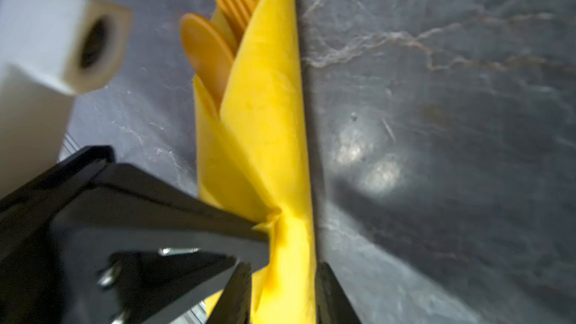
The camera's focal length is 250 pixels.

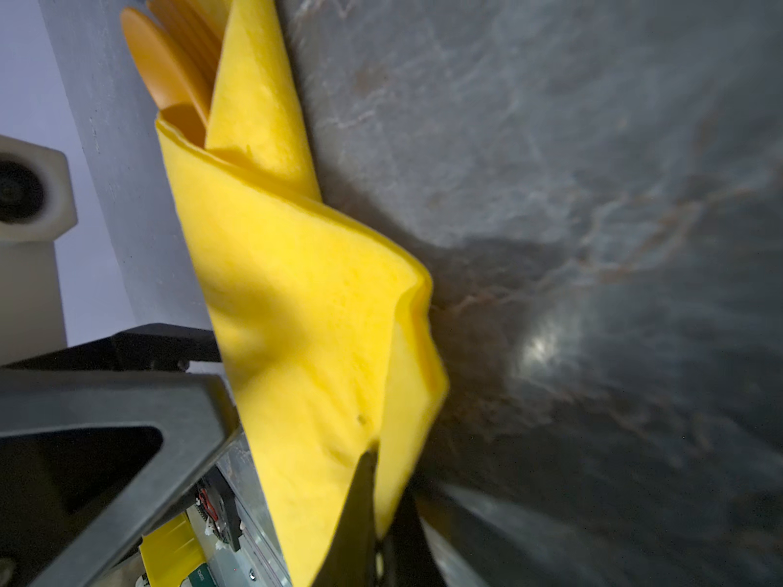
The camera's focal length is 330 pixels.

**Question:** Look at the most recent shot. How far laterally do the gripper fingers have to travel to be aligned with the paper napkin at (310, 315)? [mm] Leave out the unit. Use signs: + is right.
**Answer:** -17

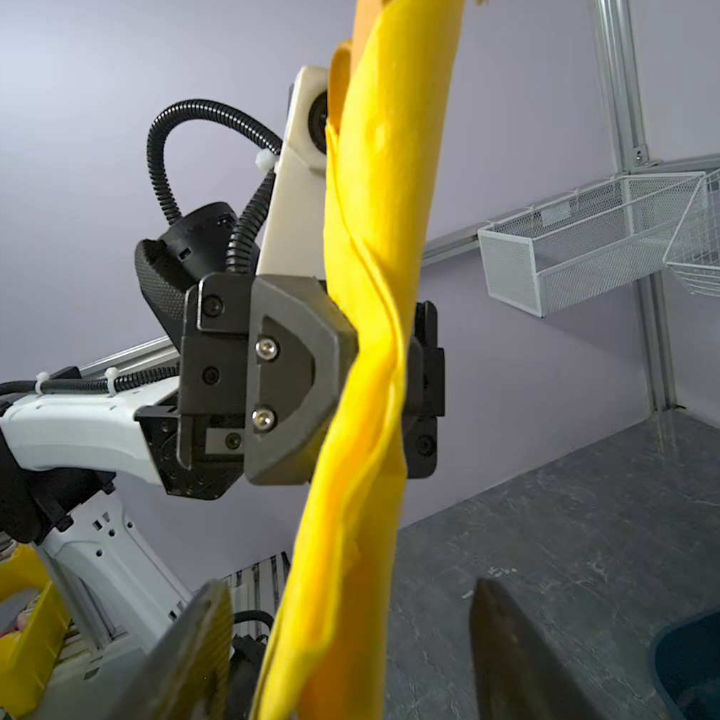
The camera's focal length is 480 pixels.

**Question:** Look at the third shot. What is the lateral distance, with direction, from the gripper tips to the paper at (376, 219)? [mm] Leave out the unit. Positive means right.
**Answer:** +7

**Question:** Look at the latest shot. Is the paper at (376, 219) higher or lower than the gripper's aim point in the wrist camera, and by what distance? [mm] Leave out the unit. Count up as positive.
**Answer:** +65

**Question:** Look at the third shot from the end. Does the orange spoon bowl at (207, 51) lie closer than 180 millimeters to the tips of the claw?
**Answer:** Yes.

